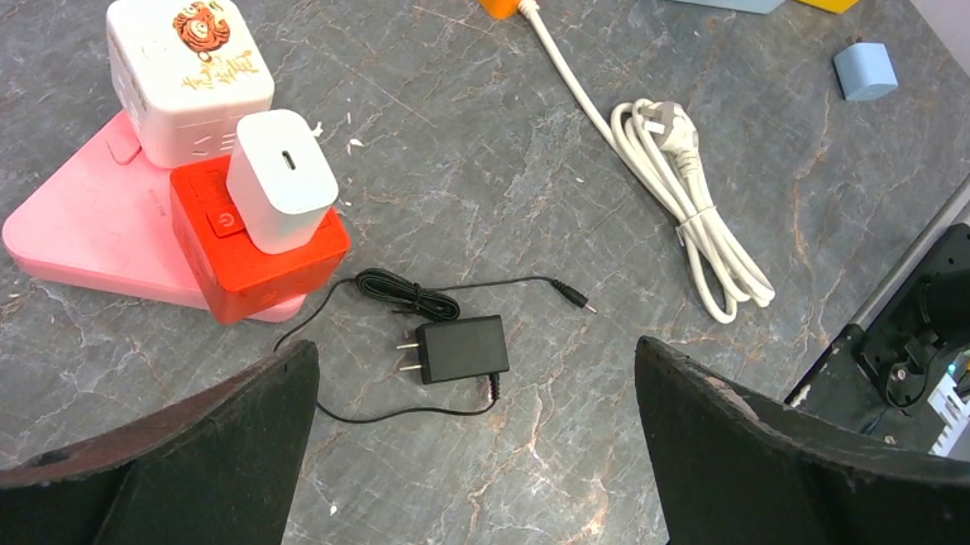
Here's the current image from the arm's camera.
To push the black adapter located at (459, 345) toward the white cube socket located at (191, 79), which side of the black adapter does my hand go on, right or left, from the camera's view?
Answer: right
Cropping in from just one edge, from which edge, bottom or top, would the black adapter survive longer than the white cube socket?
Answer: top
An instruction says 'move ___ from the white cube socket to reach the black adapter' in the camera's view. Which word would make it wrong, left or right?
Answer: left
